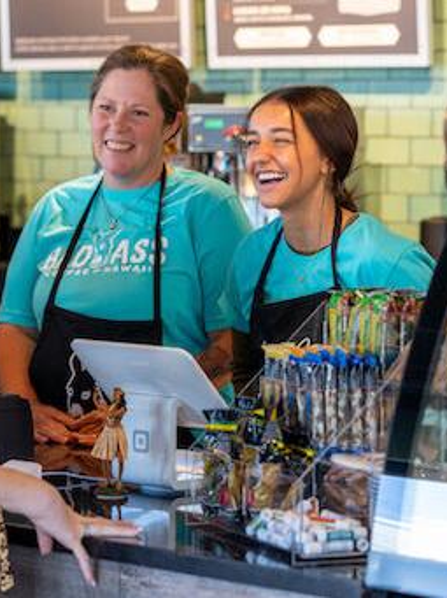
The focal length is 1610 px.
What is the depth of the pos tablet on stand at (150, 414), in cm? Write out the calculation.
Edges: (73, 341), (197, 484)
Real span ≈ 33.6 cm
Span in pixels = sqrt((197 - 73)^2 + (484 - 341)^2) = 189 px
Depth = focal length * real span / span in pixels = 1610 * 33.6 / 189 = 286.2 cm
